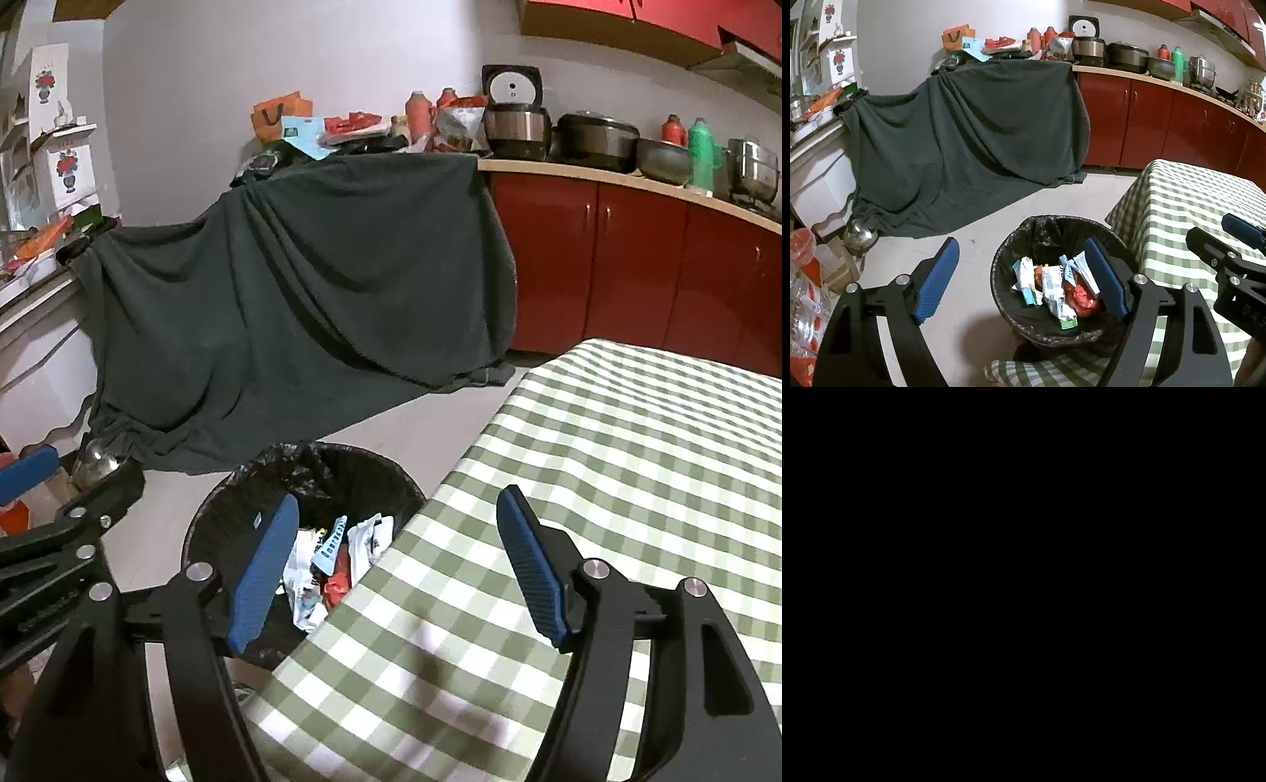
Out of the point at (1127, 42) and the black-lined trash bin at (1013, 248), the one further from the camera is the point at (1127, 42).
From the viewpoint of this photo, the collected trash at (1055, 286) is 29.2 centimetres away.
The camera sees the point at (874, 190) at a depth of 95.4 centimetres.
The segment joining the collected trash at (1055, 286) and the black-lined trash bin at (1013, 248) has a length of 9.4 centimetres.
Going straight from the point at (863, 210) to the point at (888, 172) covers 29.5 centimetres.
